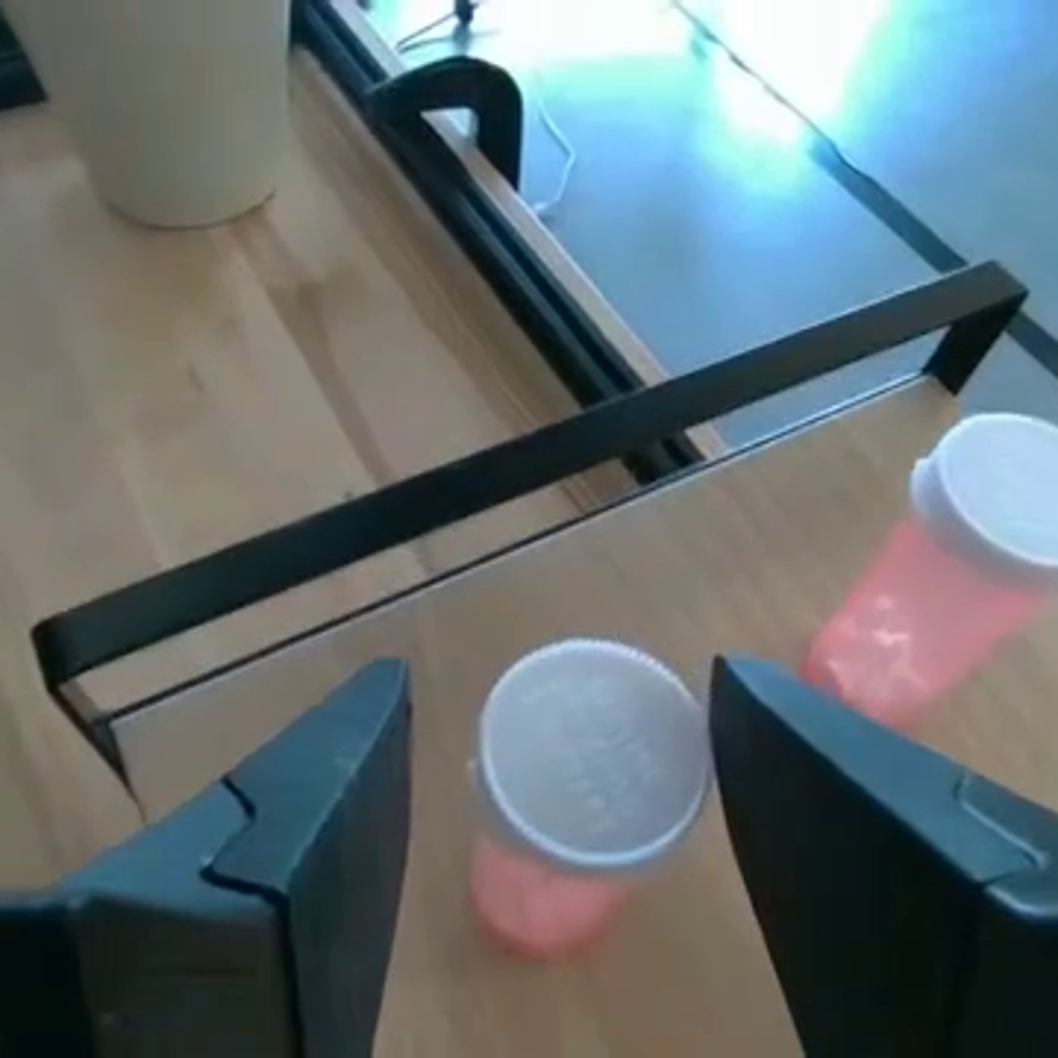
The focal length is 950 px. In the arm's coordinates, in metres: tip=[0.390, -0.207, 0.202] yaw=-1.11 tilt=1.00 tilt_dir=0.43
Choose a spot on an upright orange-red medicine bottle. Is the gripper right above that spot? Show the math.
Upright orange-red medicine bottle: pixel (580, 789)
Spot straight below the gripper: (578, 692)
Offset right in the image ≈ 0.000 m
Offset up in the image ≈ -0.011 m
Image right, in the arm's axes = (cos(yaw), sin(yaw)) = (cos(-1.11), sin(-1.11)) = (0.445, -0.896)
Image up, in the arm's axes = (-sin(yaw), cos(yaw)) = (0.896, 0.445)
Move = offset right · image right + offset up · image up = 0.000 · (0.445, -0.896) + (-0.011) · (0.896, 0.445) = (-0.010, -0.005) m
New position = tip + move = (0.390, -0.207) + (-0.010, -0.005) = (0.380, -0.212) m
Distance to move = √((-0.010)² + (-0.005)²) = 0.011 m
Lined up (within 0.02 m)? 0.011 < 0.02, so yes
